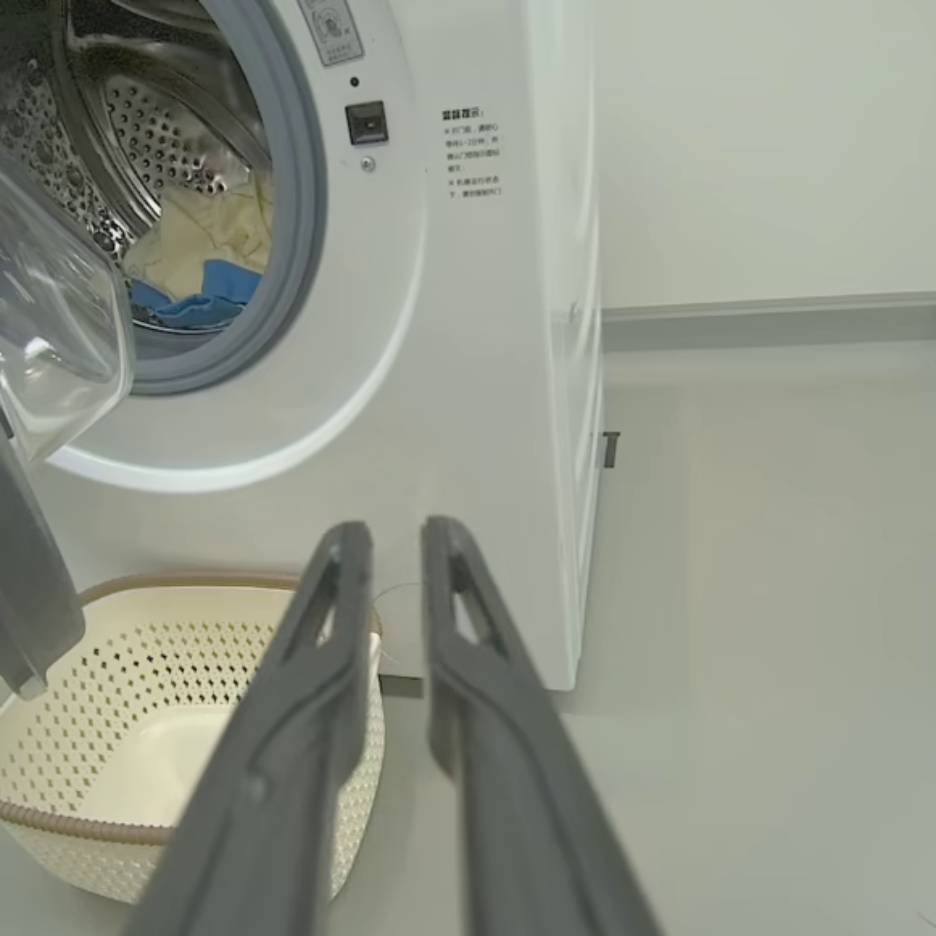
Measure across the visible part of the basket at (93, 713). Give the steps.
Physical size ≈ 23.5 cm
Endpoints: (25, 847), (164, 576)
Size in pixels = √((164 − 25)² + (847 − 576)²) = 305 px
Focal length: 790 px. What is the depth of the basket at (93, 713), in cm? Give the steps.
Distance from the camera = focal length × physical size ÷ size in pixels = 790 × 23.5 ÷ 305 = 60.9 cm
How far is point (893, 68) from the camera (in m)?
0.901
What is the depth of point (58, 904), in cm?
58.8
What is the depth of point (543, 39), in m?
0.408
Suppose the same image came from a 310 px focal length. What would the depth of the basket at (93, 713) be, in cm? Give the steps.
Distance from the camera = focal length × physical size ÷ size in pixels = 310 × 23.5 ÷ 305 = 23.9 cm
